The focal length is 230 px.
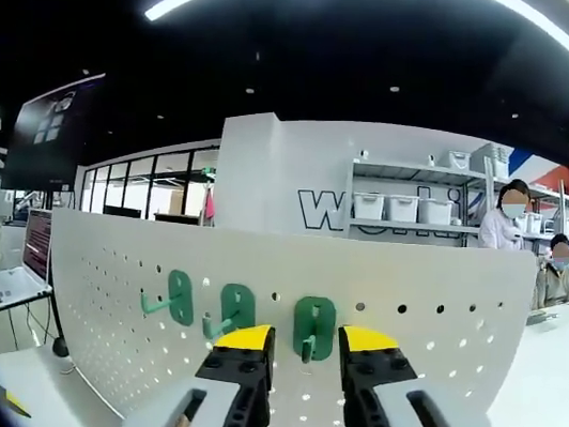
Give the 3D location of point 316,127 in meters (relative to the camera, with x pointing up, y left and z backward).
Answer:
(1.097, -0.390, -2.733)

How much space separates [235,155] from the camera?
2829 mm

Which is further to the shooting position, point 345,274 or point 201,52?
point 201,52

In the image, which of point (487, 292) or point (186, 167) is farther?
point (186, 167)

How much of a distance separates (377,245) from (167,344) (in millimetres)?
190

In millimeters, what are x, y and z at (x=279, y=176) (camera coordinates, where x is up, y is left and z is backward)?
(463, 61, -2784)

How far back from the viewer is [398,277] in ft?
0.377

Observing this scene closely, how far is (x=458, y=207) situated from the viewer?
6.991 ft

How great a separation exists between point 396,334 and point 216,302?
121 mm

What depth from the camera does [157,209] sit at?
403.8 centimetres

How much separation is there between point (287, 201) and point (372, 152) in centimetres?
119.3

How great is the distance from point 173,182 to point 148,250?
4.388 m

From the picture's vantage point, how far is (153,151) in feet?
13.267

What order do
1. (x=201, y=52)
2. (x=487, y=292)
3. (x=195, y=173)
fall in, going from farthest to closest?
1. (x=195, y=173)
2. (x=201, y=52)
3. (x=487, y=292)

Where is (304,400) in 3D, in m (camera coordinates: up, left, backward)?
(-0.135, -0.011, -0.122)

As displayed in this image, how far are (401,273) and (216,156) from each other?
3.961 meters

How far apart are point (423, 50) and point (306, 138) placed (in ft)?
5.796

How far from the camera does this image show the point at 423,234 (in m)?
2.177

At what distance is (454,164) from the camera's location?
1.852 m

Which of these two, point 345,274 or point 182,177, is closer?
point 345,274

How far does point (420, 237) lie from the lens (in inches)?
85.93

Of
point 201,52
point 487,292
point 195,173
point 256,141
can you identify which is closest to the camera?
point 487,292

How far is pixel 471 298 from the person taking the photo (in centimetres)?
9.9
